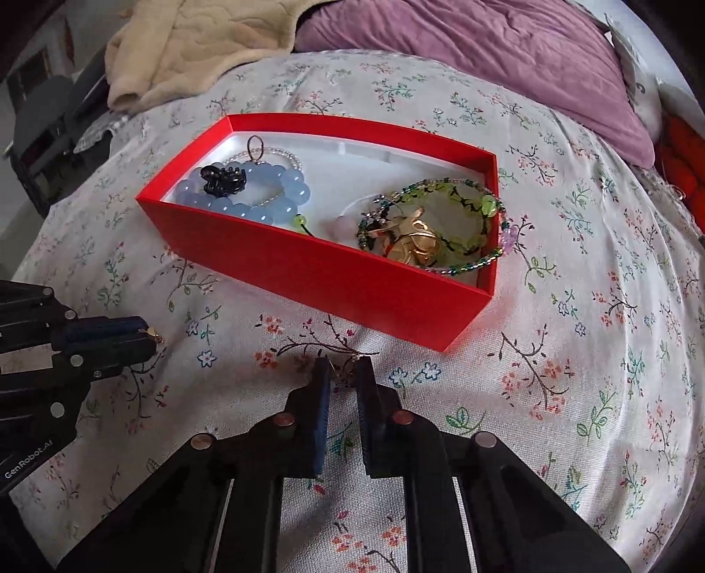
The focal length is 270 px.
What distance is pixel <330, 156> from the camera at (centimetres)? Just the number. 14.5
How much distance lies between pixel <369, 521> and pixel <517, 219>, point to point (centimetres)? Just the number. 19.9
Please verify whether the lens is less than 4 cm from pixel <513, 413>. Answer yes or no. No
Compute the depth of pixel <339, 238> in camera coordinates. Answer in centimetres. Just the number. 11.4
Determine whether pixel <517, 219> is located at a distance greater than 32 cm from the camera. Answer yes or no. No
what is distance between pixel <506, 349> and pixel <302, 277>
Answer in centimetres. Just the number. 10.6
